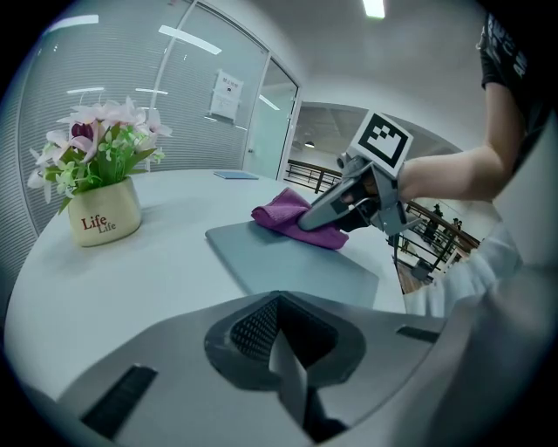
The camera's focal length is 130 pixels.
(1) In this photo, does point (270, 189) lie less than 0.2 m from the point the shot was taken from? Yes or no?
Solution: no
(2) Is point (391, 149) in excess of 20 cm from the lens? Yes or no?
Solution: no
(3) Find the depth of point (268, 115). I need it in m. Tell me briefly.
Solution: Measured from the camera, point (268, 115) is 1.720 m away.
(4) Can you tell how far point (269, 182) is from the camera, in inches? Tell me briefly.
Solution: The range from the camera to point (269, 182) is 28.8 in.
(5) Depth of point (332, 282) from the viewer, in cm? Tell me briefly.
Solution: Point (332, 282) is at a depth of 14.4 cm.
